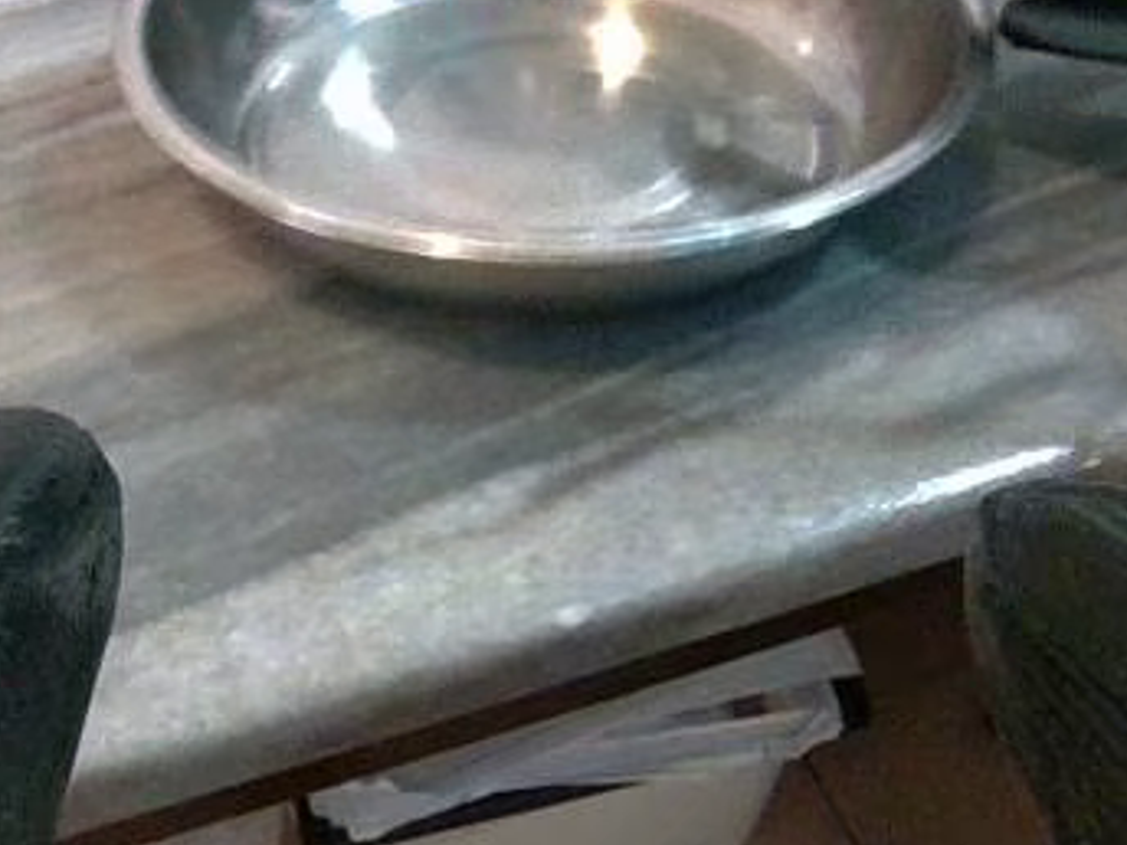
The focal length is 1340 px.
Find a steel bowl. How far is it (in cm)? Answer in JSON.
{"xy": [535, 67], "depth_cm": 27.0}
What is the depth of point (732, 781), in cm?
75.8
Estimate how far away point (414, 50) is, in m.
0.274
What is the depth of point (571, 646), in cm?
18.1
